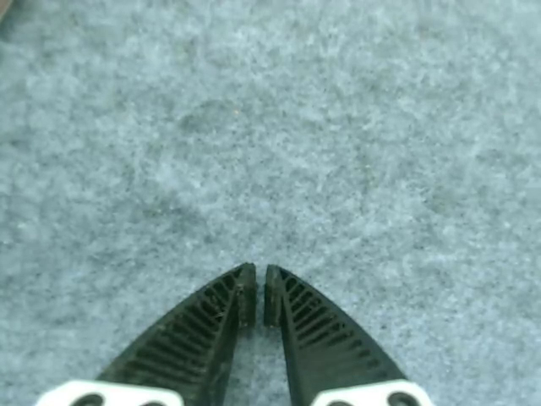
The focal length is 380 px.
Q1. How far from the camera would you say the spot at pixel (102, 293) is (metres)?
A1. 0.114 m

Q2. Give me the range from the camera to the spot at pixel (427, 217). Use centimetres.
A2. 12.5 cm

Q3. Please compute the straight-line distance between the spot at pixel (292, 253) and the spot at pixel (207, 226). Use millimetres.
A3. 28 mm

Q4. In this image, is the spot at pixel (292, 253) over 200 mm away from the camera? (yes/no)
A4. no

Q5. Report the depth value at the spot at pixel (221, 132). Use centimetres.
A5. 11.8 cm

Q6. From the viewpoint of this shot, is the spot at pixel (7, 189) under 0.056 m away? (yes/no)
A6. no

